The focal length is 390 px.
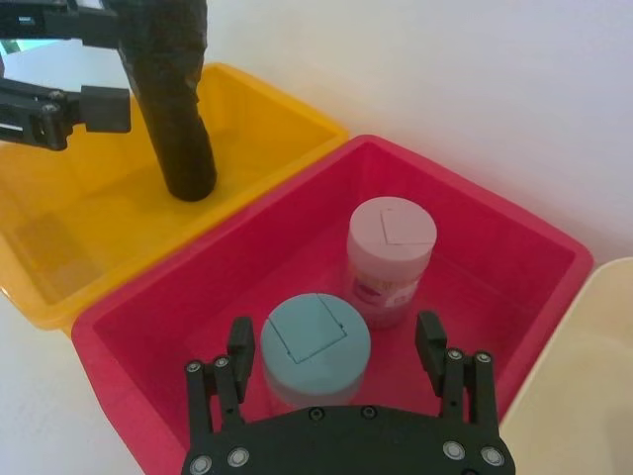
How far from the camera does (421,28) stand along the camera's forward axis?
0.247 m

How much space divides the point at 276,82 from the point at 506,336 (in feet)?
0.995

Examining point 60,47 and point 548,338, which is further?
point 60,47

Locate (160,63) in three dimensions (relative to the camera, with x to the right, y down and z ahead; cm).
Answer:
(-9.4, -10.7, 23.7)

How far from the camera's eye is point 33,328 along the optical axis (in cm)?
26.2

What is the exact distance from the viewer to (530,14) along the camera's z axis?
198 mm

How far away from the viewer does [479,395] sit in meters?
0.130

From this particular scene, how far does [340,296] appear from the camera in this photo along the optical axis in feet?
0.882

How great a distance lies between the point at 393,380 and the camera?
0.227m

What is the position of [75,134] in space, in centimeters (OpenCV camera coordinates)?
(-19.5, -8.5, 31.6)

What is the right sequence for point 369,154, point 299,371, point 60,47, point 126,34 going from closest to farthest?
point 299,371
point 126,34
point 369,154
point 60,47

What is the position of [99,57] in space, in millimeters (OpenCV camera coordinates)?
(-281, -236, 505)

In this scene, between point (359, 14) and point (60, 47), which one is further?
point (60, 47)

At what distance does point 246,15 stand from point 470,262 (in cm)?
29.8

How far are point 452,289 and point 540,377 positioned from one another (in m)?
0.072

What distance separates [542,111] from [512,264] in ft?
0.304

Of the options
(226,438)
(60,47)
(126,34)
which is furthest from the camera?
(60,47)

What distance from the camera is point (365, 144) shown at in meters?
0.281

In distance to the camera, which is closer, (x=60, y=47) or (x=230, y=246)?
(x=230, y=246)

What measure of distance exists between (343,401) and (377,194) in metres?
0.179

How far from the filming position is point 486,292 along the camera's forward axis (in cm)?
26.5

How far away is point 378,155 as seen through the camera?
280mm

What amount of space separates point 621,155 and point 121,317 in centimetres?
27.3
